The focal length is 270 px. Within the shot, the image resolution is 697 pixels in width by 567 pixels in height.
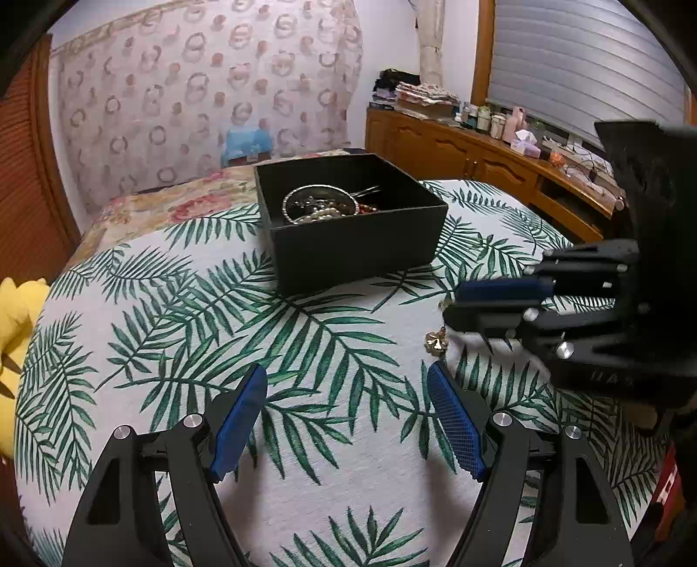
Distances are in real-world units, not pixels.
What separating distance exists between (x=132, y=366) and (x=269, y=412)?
0.348ft

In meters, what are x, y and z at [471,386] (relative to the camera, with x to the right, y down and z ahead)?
(0.075, 0.054, 0.145)

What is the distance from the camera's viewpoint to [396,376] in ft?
0.488

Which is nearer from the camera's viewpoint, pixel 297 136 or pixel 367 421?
pixel 367 421

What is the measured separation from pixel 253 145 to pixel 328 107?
2.107 ft

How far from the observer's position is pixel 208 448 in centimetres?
6.4

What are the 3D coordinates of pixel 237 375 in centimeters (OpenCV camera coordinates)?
(-6.4, 4.5, 14.2)

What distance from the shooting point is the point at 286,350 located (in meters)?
0.157

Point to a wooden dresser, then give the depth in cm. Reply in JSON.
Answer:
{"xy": [479, 162], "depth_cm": 115.9}

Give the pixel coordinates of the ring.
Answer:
(436, 343)

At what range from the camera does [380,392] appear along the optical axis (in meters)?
0.142

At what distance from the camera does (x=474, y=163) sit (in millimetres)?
1196

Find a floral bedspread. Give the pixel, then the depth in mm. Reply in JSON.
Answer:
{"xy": [174, 205], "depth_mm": 929}

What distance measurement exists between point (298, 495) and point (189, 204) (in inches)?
45.22

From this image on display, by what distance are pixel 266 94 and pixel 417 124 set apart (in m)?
1.091

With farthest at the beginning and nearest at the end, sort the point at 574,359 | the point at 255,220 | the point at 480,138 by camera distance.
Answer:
the point at 480,138 → the point at 255,220 → the point at 574,359

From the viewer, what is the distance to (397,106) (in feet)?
5.116

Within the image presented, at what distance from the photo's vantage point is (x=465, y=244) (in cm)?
24.9

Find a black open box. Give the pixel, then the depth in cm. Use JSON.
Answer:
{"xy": [349, 244], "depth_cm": 17.2}

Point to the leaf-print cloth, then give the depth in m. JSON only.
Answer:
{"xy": [218, 349], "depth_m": 0.153}

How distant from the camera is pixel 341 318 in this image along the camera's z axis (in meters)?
0.177
